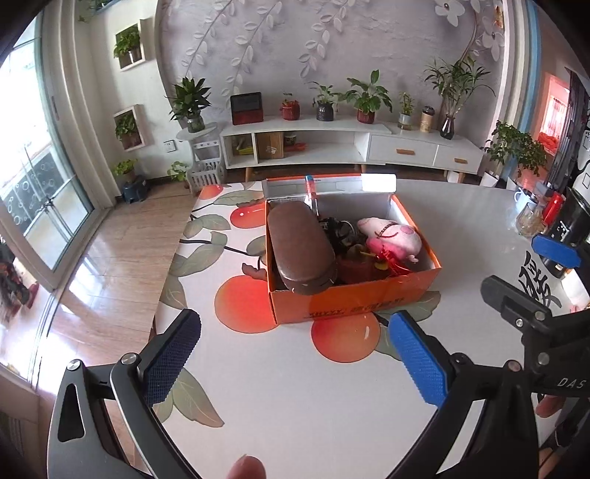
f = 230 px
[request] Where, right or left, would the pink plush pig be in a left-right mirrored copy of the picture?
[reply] Left.
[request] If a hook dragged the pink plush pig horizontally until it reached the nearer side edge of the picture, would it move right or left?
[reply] Right.
